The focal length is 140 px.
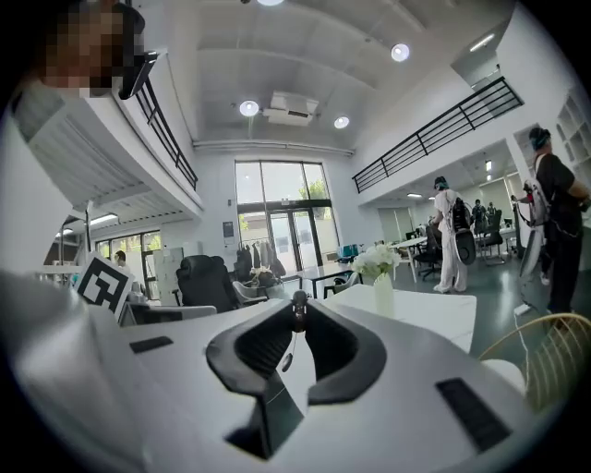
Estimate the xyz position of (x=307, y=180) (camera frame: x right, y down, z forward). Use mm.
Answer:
(292, -2105, 5338)

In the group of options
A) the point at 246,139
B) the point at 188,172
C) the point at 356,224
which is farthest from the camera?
the point at 356,224

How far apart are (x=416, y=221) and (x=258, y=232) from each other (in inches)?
305.55

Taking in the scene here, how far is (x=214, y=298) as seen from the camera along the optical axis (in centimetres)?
100.1

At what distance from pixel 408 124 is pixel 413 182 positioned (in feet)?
5.929

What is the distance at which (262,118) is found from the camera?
13.214 ft

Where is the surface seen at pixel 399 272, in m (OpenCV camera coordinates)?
(2.412, 0.955, 2.899)

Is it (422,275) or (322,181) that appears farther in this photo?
(322,181)

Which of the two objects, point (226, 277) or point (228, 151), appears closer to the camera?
point (226, 277)

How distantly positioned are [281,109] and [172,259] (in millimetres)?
5299

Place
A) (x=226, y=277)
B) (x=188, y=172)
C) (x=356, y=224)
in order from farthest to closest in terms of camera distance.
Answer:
(x=356, y=224), (x=188, y=172), (x=226, y=277)

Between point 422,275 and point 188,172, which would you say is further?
point 188,172

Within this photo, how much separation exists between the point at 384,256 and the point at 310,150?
564.9 cm

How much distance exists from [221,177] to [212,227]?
5.496ft

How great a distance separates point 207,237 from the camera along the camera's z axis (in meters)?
3.637

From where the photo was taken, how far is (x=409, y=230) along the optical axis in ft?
20.997

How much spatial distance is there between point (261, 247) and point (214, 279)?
9.600ft

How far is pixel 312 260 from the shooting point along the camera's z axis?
4.909 meters

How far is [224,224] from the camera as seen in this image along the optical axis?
3.868m

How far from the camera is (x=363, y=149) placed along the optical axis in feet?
15.706

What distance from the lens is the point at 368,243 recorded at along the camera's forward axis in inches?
209.83

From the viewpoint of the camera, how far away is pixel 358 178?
17.690 feet

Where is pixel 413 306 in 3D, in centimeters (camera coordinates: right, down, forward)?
(49.4, 31.7, 46.8)
